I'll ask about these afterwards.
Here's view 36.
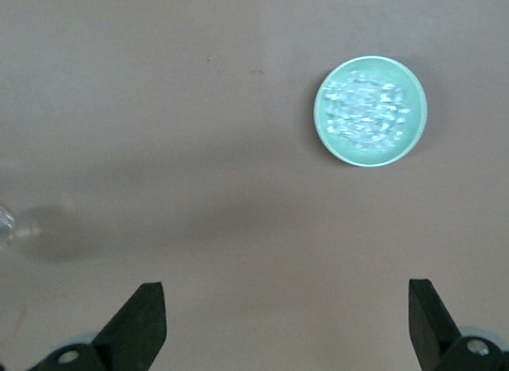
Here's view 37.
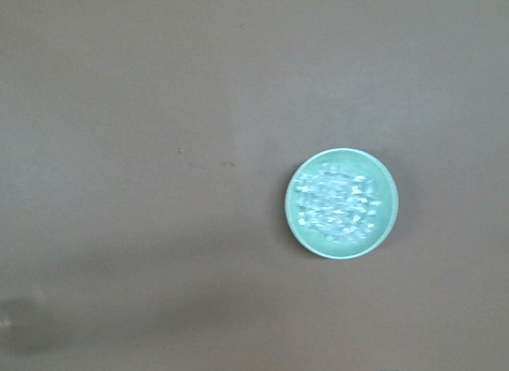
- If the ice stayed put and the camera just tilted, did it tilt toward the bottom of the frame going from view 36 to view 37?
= no
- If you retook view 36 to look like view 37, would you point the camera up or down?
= up
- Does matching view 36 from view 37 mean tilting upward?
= no
